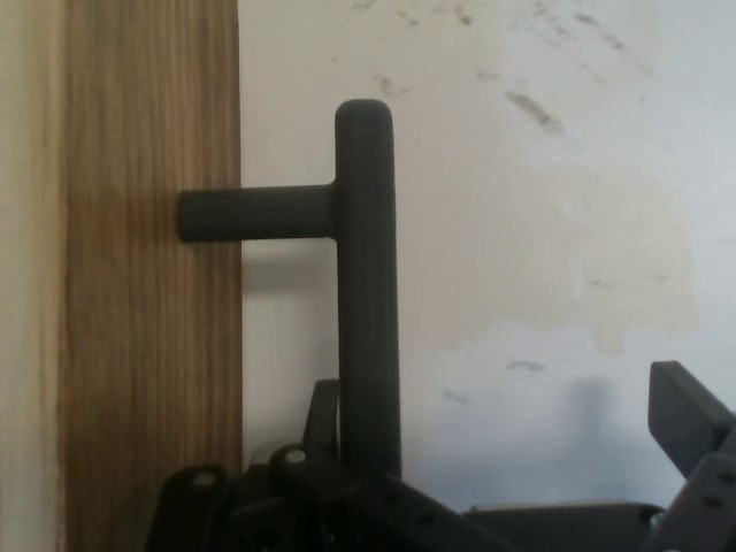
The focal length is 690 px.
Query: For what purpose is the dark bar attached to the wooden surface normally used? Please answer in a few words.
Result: Pulling something open or closed
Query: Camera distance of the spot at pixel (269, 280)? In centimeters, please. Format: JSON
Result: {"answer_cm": 24.6}
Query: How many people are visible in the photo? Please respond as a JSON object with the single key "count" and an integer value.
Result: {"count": 0}
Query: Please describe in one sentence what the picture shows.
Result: A black bar handle is mounted on a brown wood-grain surface, with dark gripper parts at the bottom of the view and a scuffed, pale surface in the background.
